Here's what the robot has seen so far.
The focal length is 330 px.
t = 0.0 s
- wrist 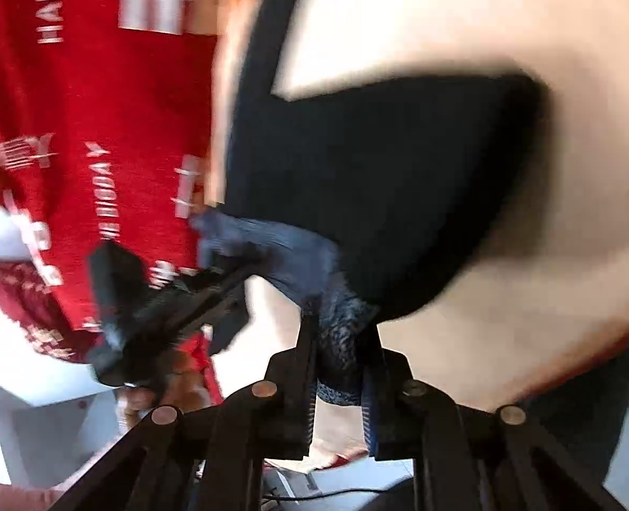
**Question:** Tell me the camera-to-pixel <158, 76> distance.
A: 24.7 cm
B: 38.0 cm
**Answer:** B

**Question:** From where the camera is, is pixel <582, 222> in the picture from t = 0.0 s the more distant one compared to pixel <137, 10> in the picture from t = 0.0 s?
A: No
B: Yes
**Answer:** A

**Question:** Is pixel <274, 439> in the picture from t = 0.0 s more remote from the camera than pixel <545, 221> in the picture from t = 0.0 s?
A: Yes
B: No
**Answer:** B

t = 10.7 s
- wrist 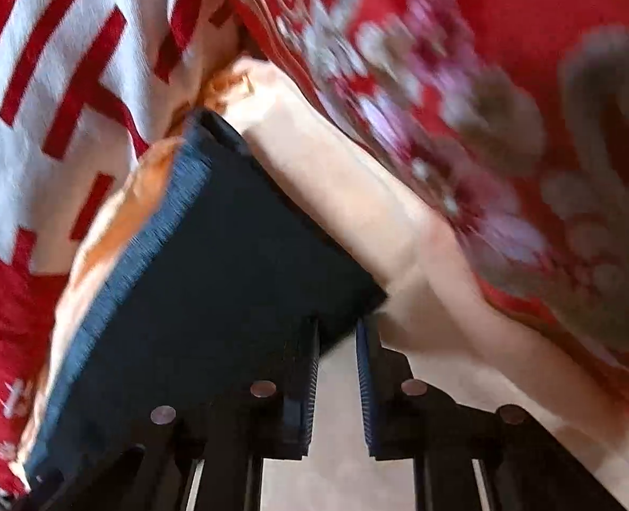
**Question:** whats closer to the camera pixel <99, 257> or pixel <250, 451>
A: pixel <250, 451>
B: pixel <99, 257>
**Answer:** A

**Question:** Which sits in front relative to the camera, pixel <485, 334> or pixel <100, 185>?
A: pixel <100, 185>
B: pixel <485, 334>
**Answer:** B

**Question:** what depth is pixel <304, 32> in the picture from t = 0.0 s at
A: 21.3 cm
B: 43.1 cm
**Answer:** A

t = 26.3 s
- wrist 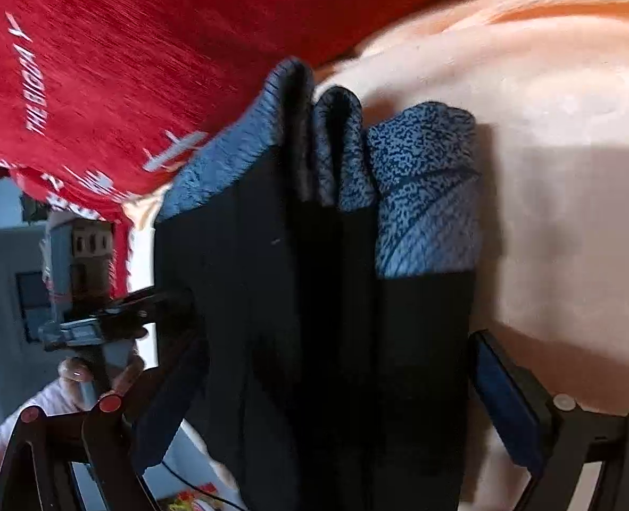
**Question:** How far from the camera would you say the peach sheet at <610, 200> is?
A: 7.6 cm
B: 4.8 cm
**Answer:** A

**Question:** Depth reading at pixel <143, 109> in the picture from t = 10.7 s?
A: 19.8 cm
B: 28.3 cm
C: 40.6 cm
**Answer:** A

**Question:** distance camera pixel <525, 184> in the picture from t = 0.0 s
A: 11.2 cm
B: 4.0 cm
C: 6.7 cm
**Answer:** A

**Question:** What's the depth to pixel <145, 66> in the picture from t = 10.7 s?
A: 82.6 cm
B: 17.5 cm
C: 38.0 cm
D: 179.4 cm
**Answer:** B

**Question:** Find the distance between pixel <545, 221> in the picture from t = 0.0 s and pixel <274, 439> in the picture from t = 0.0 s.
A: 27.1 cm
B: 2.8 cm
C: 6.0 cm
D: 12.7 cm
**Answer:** D

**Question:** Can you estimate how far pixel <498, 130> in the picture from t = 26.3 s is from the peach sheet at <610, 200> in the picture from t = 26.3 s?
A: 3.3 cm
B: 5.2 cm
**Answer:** B

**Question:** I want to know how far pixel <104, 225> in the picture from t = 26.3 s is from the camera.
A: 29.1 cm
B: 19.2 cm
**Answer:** A

